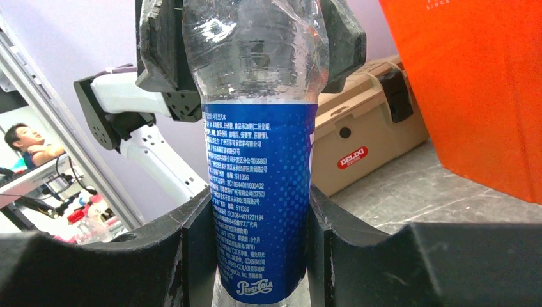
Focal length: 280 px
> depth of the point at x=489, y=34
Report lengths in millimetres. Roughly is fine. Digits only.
312
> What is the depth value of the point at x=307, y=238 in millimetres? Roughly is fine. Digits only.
120
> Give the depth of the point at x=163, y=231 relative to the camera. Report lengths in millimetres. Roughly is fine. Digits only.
80
